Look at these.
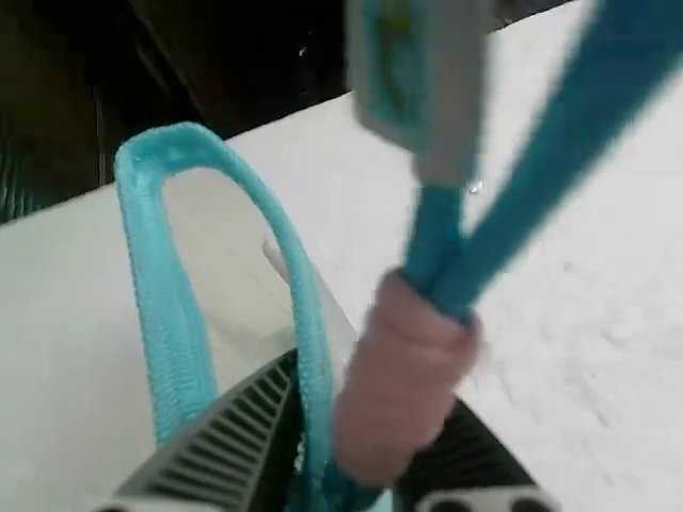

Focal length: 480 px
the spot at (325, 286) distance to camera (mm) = 341
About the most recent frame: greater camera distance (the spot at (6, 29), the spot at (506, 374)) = spot at (6, 29)
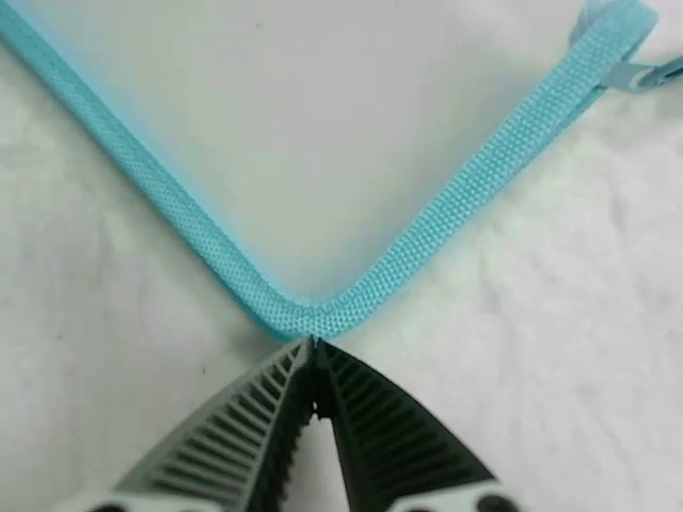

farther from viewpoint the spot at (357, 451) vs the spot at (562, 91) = spot at (562, 91)
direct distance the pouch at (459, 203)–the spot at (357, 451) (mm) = 73
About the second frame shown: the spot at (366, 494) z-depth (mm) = 84
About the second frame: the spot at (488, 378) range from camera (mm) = 145
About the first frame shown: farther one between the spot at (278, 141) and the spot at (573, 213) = spot at (278, 141)
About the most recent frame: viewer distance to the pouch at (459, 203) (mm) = 135
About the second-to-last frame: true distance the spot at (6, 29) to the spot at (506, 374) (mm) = 1416
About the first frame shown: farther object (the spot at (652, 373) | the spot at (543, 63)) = spot at (543, 63)
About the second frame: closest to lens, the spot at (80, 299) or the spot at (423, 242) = spot at (423, 242)
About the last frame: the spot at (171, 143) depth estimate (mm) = 177
